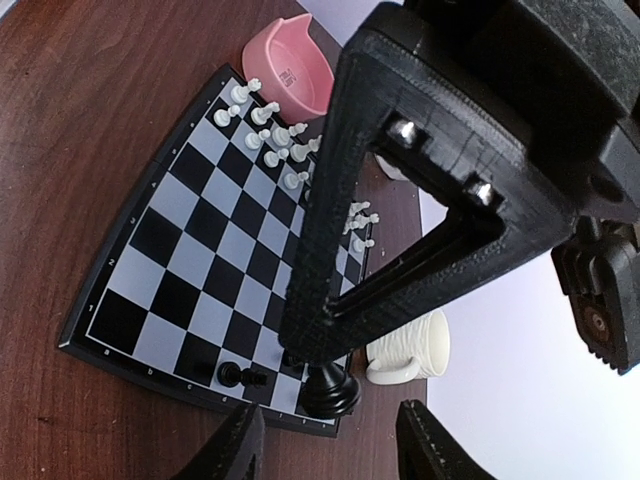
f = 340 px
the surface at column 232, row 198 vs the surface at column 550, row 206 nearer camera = the surface at column 550, row 206
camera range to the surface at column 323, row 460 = 31.1 centimeters
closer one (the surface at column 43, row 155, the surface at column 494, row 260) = the surface at column 494, row 260
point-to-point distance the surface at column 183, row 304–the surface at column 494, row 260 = 20.3 centimeters
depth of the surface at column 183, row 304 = 21.6 centimeters
